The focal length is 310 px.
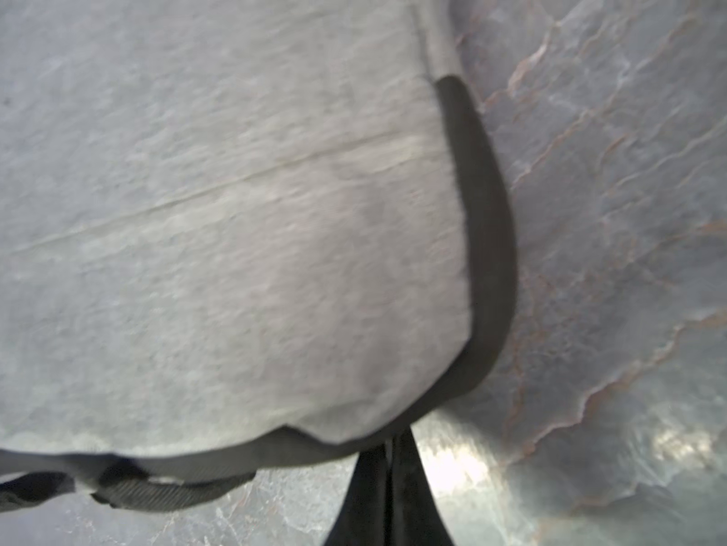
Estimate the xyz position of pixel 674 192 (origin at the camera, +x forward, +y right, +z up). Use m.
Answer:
(0.067, 0.073, 0.018)

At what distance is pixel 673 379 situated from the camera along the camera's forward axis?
0.070 m

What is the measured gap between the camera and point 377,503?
65mm

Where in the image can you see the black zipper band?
[489, 236]

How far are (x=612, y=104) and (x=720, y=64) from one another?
19 millimetres

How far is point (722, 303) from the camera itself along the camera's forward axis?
64 millimetres

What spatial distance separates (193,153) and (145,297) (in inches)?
1.32

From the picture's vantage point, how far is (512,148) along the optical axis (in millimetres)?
83

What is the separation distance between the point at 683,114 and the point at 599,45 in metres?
0.025

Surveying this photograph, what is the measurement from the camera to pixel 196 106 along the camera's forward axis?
7.3 cm

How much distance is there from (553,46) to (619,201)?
4.1 centimetres

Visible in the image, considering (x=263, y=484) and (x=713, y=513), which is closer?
(x=713, y=513)

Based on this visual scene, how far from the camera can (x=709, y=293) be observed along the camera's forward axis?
65 mm

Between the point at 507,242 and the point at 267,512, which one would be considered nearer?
the point at 507,242

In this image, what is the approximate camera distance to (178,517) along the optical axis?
7.70 inches

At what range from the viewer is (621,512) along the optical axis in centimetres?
7.8

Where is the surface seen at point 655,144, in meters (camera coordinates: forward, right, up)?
(0.067, 0.069, 0.028)

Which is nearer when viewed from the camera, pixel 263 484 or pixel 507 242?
pixel 507 242
